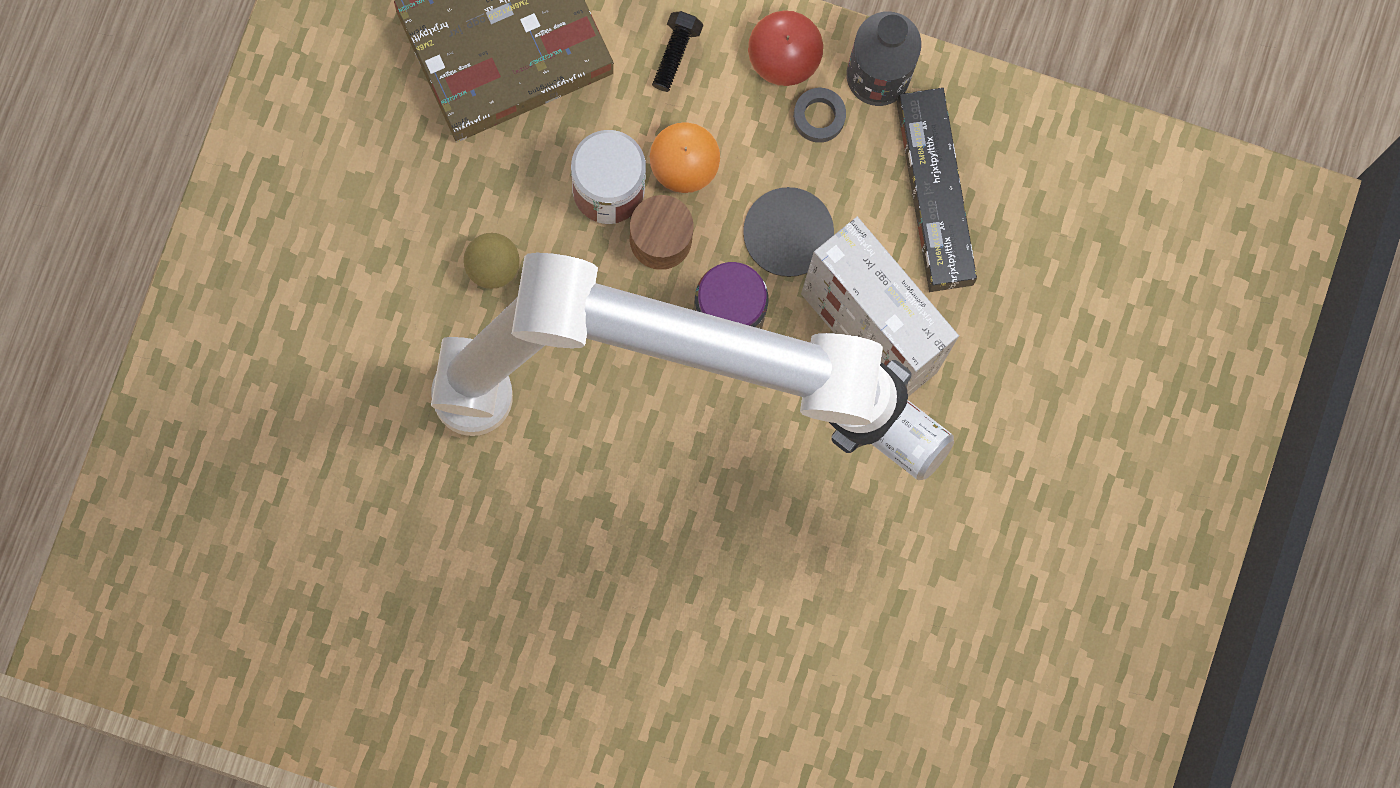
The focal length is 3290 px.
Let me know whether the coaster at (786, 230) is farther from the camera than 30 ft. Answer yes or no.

No

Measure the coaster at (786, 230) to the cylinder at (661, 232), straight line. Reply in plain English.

The vector from the coaster at (786, 230) to the cylinder at (661, 232) has a length of 0.5 ft.

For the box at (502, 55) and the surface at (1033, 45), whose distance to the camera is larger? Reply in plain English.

Between the surface at (1033, 45) and the box at (502, 55), the one that lies farther from the camera is the surface at (1033, 45).

